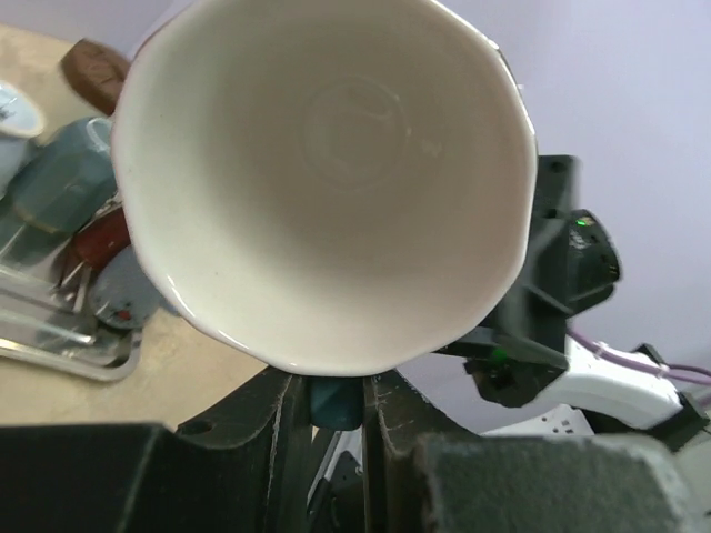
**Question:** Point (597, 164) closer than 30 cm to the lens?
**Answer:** No

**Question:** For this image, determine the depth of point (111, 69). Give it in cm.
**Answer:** About 50.9 cm from the camera.

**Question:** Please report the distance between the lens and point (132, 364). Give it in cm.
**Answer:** Estimated at 43.8 cm.

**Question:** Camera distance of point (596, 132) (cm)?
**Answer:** 63.2 cm or so.

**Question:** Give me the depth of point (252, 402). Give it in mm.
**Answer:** About 86 mm.

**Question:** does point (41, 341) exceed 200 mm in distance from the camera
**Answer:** Yes

